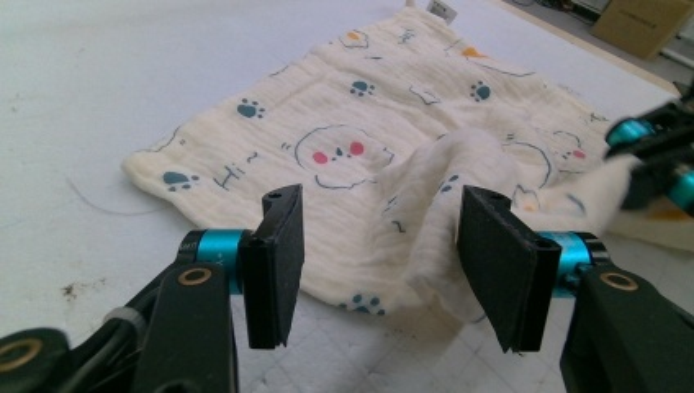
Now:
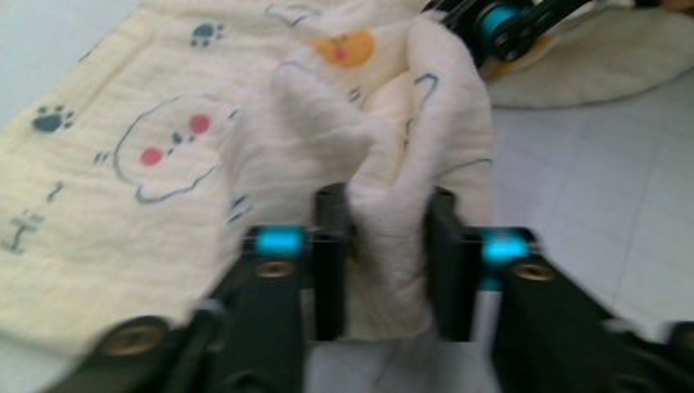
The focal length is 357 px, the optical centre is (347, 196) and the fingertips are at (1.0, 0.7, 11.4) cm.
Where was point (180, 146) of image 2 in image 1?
[341, 158]
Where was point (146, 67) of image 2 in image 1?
[318, 96]
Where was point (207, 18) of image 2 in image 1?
[362, 78]
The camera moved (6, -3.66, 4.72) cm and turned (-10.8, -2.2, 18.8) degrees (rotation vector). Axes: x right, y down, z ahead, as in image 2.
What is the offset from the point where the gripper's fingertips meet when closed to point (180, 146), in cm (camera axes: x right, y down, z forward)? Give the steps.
Match in image 1: (341, 158)
Lens distortion: small
With the camera's turn undone = (341, 158) rotated by (10.8, 2.2, -18.8) degrees = (331, 91)
Parallax in x = 331 − 180 = 151 px
Pixels from centre = 331 − 347 = -16 px
Depth = (focal length × move right − pixels from centre × move ahead) / parallax = (357 × 6 − (-16) × 4.72) / 151 = (2142 − (-75.52)) / 151 = 2217.52 / 151 = 14.7 cm
Right of the camera = (x − centre x) × depth / focal length = (180 − 347) × 14.7 / 357 = -6.9 cm
Down from the camera = (y − centre y) × depth / focal length = (146 − 196) × 14.7 / 357 = -2.1 cm
Offset = (right, down, depth) − fingertips = (-6.9, -2.1, 14.7) − (1.0, 0.7, 11.4) = (-7.9, -2.8, 3.3) cm
Would the fingertips close on that exact spot? no
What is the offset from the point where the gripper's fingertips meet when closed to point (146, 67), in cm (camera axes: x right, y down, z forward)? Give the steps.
Match in image 1: (318, 96)
Lens distortion: small
With the camera's turn undone = (318, 96) rotated by (10.8, 2.2, -18.8) degrees = (286, 34)
Parallax in x = 286 − 146 = 140 px
Pixels from centre = 286 − 347 = -61 px
Depth = (focal length × move right − pixels from centre × move ahead) / parallax = (357 × 6 − (-61) × 4.72) / 140 = (2142 − (-287.92)) / 140 = 2429.92 / 140 = 17.4 cm
Right of the camera = (x − centre x) × depth / focal length = (146 − 347) × 17.4 / 357 = -9.8 cm
Down from the camera = (y − centre y) × depth / focal length = (67 − 196) × 17.4 / 357 = -6.3 cm
Offset = (right, down, depth) − fingertips = (-9.8, -6.3, 17.4) − (1.0, 0.7, 11.4) = (-10.8, -7.0, 6.0) cm
Would the fingertips close on that exact spot? no
